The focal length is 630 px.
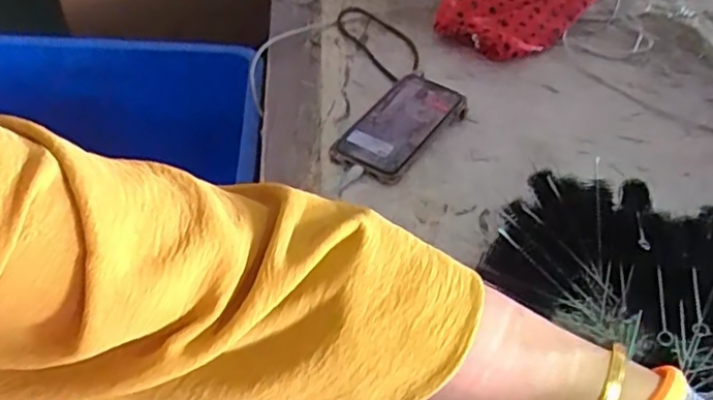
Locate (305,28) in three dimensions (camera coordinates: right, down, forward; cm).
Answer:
(-6.1, -20.9, 77.3)

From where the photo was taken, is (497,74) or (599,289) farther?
(497,74)

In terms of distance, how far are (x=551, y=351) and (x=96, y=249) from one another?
19.7cm

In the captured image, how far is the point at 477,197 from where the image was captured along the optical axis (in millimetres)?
583

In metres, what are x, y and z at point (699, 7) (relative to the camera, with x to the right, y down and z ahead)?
(0.490, -0.275, 0.884)

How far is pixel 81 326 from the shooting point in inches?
9.12

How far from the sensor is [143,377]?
255 mm

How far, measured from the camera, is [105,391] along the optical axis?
0.26m

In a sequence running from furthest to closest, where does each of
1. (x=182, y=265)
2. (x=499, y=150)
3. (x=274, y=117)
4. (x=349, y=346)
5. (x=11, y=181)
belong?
(x=274, y=117)
(x=499, y=150)
(x=349, y=346)
(x=182, y=265)
(x=11, y=181)

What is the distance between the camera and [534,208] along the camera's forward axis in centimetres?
53.1

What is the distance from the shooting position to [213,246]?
258mm

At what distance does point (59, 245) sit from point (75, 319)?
2.9cm

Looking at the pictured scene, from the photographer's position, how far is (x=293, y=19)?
79.4 cm

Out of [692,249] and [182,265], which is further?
[692,249]

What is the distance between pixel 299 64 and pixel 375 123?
15.2 centimetres

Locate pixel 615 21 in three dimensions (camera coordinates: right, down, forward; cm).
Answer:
(35.1, -24.2, 84.1)

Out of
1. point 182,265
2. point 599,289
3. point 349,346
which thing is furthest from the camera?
point 599,289

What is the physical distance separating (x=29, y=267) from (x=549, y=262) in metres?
0.39

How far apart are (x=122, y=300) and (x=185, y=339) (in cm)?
3.5

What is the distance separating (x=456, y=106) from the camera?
25.75 inches

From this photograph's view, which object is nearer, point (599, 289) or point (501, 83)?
point (599, 289)

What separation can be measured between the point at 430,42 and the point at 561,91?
17.1 centimetres

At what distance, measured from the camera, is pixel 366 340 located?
275 millimetres
